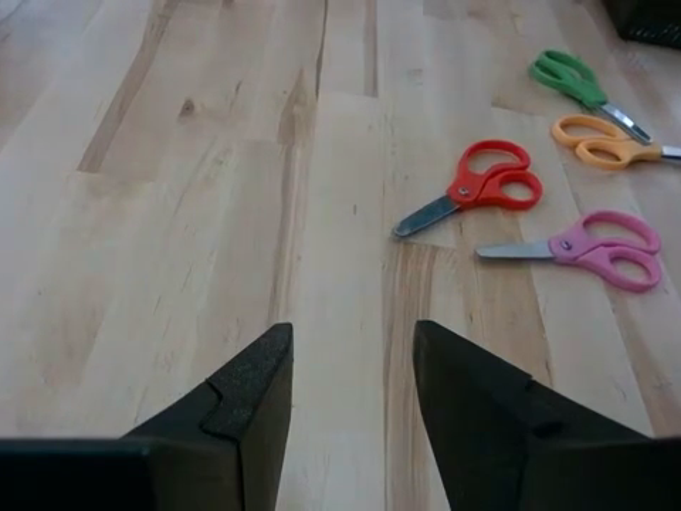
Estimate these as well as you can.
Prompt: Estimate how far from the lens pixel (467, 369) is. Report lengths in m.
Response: 0.08

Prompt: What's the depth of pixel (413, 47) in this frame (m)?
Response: 0.38

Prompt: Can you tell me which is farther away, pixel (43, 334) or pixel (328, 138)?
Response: pixel (328, 138)

